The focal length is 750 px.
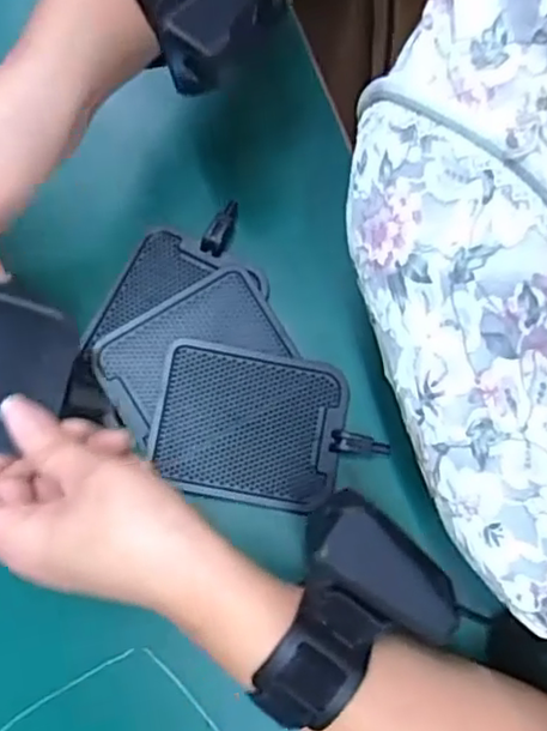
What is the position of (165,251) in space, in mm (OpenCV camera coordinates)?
(-61, -63, 425)

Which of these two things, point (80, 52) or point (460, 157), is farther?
point (80, 52)

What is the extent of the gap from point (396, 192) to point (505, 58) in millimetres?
52

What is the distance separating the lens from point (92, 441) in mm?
329

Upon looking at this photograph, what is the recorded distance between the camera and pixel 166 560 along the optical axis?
283 mm

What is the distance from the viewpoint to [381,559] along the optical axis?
0.949 feet

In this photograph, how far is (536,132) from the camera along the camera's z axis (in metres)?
0.230

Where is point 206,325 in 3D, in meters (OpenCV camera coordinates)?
(-0.037, -0.021, 0.407)

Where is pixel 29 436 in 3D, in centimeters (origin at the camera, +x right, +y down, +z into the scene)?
(-10.2, 3.0, 30.9)

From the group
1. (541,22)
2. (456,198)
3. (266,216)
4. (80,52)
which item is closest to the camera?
(541,22)

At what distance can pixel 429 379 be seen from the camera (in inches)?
10.54

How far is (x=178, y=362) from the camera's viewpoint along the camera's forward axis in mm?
398

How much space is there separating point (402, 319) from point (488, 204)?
50 millimetres

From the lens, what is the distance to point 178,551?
0.283 meters

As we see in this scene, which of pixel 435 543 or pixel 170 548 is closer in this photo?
pixel 170 548

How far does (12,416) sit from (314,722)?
174 millimetres

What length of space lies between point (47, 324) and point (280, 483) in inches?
5.62

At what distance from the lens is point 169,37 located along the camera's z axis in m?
0.321

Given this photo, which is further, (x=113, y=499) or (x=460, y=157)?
(x=113, y=499)

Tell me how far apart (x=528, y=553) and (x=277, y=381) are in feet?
0.618

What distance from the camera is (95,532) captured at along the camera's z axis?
281mm

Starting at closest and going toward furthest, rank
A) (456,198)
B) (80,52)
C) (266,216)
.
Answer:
(456,198) < (80,52) < (266,216)
